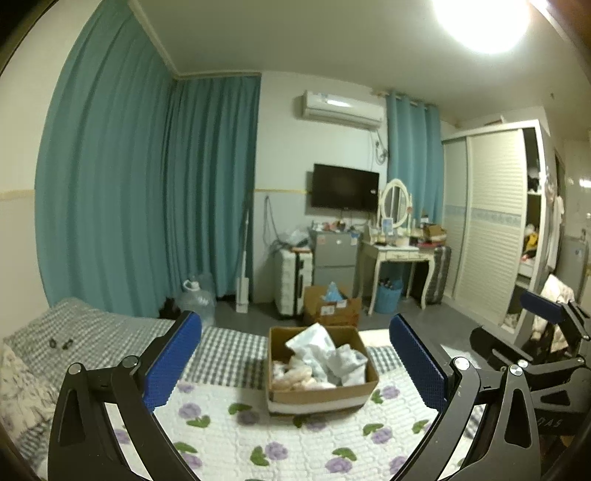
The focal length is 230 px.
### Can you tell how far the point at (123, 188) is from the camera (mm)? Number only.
1192

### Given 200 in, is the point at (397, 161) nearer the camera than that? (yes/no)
Yes.

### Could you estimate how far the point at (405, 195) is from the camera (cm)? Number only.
226.3

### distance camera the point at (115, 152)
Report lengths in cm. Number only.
102.1

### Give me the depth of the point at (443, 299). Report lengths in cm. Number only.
231.7

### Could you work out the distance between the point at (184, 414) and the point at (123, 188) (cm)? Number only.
147.8

